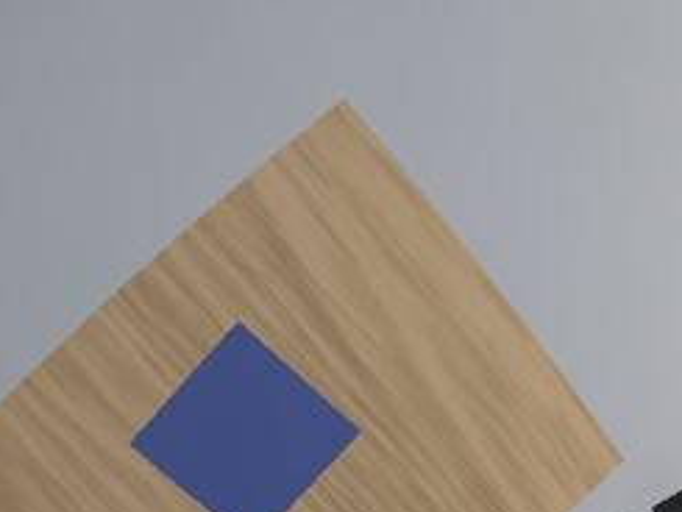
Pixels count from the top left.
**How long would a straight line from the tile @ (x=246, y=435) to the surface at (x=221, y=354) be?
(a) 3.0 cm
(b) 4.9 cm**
b

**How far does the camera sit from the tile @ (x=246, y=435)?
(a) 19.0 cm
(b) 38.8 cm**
b

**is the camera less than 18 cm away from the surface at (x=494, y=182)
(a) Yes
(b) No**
b

